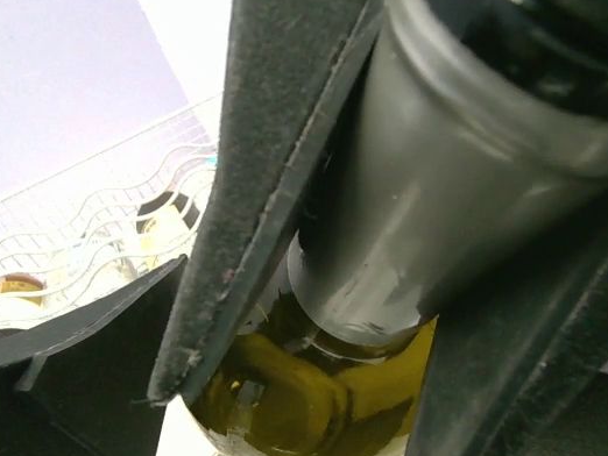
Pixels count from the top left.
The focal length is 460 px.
Since the rack near (85,248) won't move, the bottle near (299,406) must go to the left in the image to meet it.
the bottle near (299,406) is the destination; in depth from the camera, the rack near (85,248) goes closer
